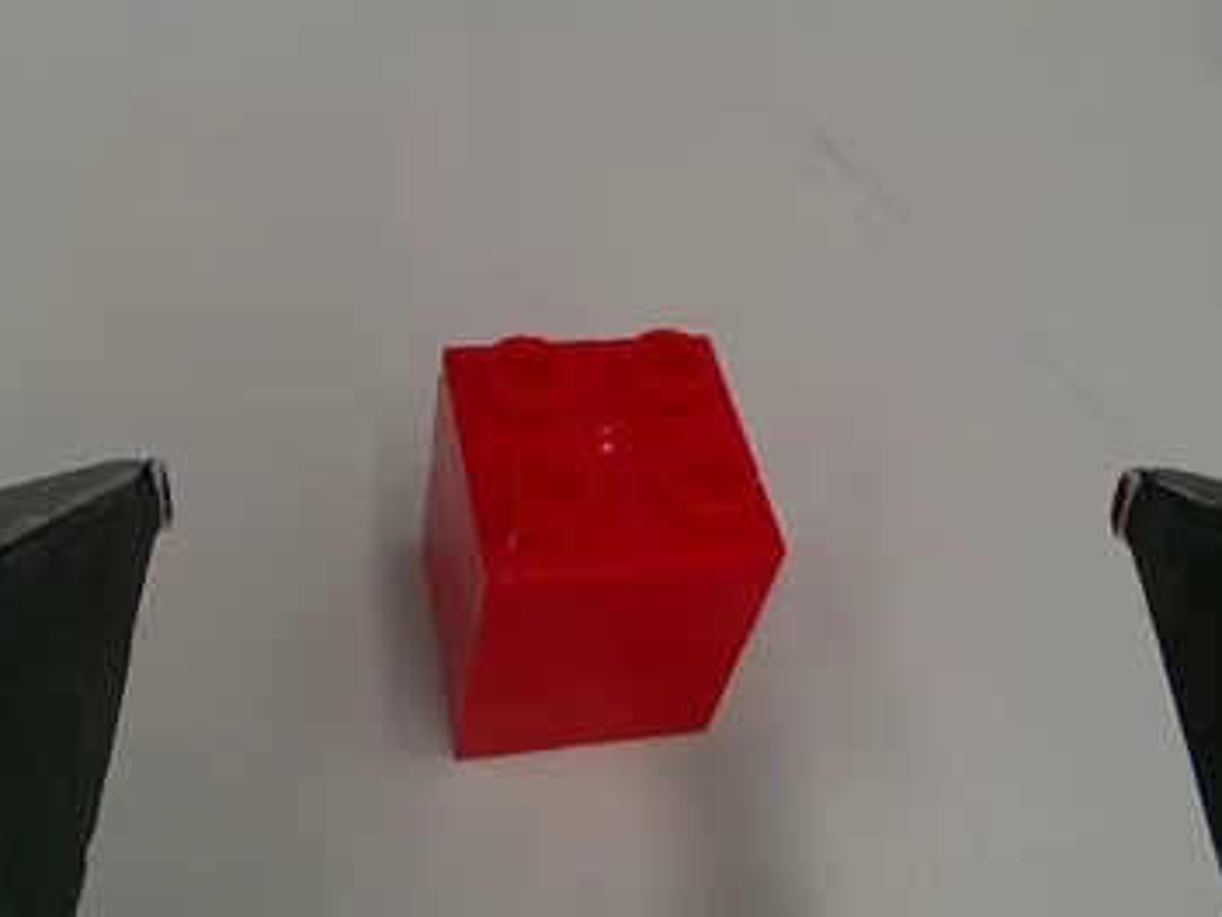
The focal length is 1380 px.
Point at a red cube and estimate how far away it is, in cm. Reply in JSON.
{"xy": [605, 540], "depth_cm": 13.8}
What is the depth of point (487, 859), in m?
0.156
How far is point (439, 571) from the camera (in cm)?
16.7
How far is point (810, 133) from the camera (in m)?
0.250
